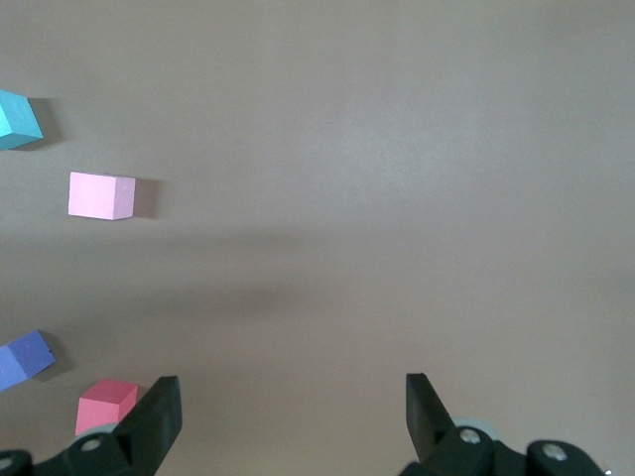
**Test: the pink block near x=104, y=197 width greater than 2.6 cm?**
yes

